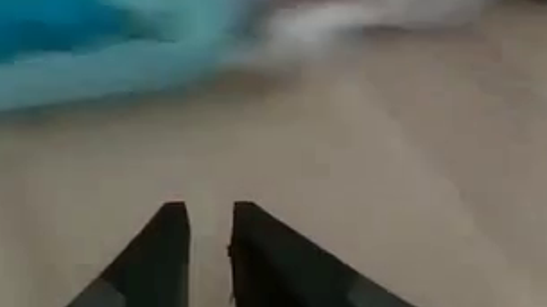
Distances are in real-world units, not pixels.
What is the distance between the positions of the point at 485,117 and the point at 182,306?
0.305ft

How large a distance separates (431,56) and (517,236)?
1.77 inches

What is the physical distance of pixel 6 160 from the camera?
5.42 inches

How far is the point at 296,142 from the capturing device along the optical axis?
0.138m

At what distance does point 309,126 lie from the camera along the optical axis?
0.458 feet

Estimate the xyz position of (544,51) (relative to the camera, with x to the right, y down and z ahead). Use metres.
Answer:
(0.061, -0.024, 0.146)

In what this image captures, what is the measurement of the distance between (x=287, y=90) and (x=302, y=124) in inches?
0.39

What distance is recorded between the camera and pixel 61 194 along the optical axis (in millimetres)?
133

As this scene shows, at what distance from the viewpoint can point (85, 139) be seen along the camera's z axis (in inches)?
5.49

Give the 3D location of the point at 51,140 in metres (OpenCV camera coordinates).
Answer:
(-0.056, -0.003, 0.139)

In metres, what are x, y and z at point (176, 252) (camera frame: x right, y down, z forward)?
(-0.014, 0.014, 0.083)

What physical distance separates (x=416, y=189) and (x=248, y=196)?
0.036 m

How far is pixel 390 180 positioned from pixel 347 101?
0.021 m

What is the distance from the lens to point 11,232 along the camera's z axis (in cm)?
12.9

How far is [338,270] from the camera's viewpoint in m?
0.080

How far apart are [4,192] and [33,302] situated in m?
0.029

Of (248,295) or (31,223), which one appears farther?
(31,223)

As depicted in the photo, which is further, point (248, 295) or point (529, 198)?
point (529, 198)

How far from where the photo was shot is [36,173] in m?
0.136

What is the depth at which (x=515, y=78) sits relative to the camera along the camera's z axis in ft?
0.471
